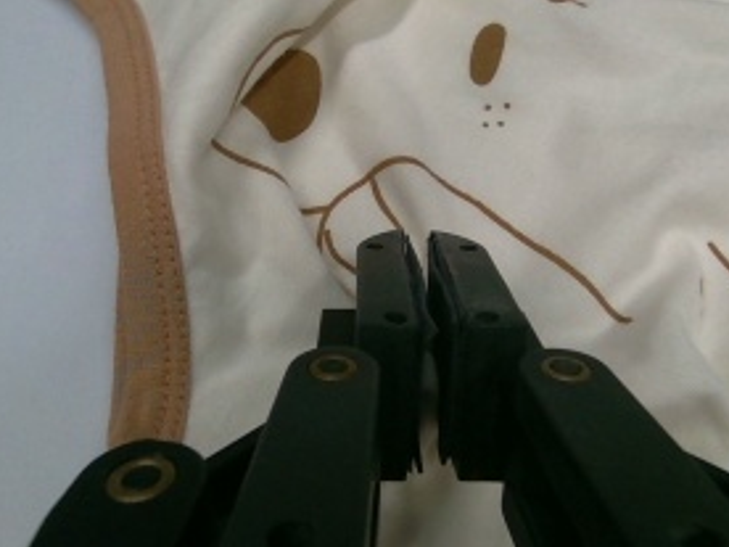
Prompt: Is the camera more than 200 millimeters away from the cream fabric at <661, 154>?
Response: no

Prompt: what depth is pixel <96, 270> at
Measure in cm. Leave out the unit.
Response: 12.0

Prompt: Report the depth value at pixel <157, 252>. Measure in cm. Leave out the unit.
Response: 10.2

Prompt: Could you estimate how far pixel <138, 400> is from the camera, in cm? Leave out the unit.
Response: 9.7

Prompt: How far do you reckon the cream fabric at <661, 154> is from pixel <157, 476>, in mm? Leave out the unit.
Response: 106

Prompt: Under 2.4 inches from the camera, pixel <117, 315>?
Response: no

